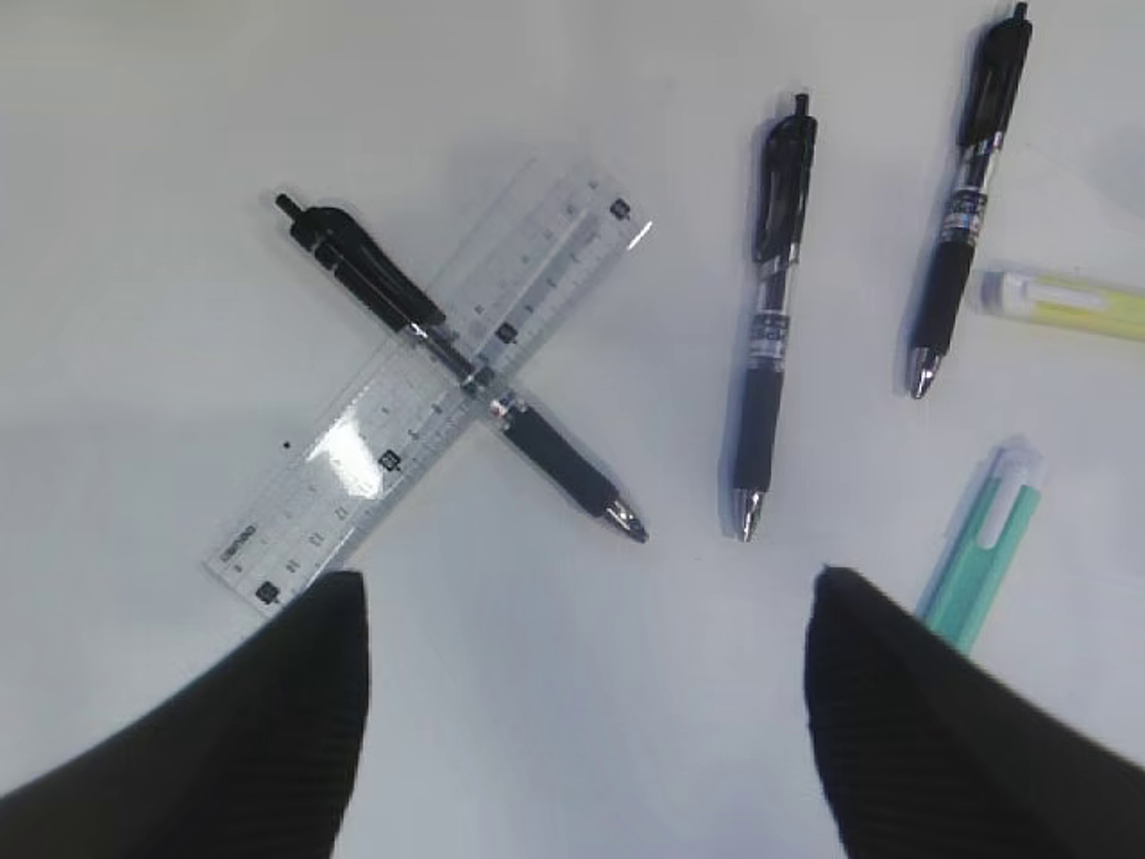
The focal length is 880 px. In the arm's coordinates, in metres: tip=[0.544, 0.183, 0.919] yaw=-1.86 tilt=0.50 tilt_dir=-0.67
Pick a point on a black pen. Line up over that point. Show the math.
Black pen: pixel (555, 462)
Spot straight below the gripper: (486, 550)
Offset right in the image ≈ 0.019 m
Offset up in the image ≈ 0.027 m
Image right, in the arm's axes = (cos(yaw), sin(yaw)) = (cos(-1.86), sin(-1.86)) = (-0.285, -0.958)
Image up, in the arm's axes = (-sin(yaw), cos(yaw)) = (0.958, -0.285)
Move = offset right × image right + offset up × image up = 0.019 × (-0.285, -0.958) + 0.027 × (0.958, -0.285) = (0.020, -0.026) m
Target = tip + move = (0.544, 0.183) + (0.020, -0.026) = (0.564, 0.157) m
Length of the move = √(0.020² + (-0.026)²) = 0.033 m
Lined up before moving (within 0.02 m)? 0.033 ≥ 0.02, so no
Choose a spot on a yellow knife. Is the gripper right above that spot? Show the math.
Yellow knife: pixel (1074, 303)
Spot straight below the gripper: (486, 550)
Offset right in the image ≈ 0.197 m
Offset up in the image ≈ 0.083 m
Image right, in the arm's axes = (cos(yaw), sin(yaw)) = (cos(-1.86), sin(-1.86)) = (-0.285, -0.958)
Image up, in the arm's axes = (-sin(yaw), cos(yaw)) = (0.958, -0.285)
Move = offset right × image right + offset up × image up = 0.197 × (-0.285, -0.958) + 0.083 × (0.958, -0.285) = (0.023, -0.212) m
Target = tip + move = (0.544, 0.183) + (0.023, -0.212) = (0.567, -0.029) m
Length of the move = √(0.023² + (-0.212)²) = 0.213 m
Lined up (within 0.02 m)? 0.213 ≥ 0.02, so no
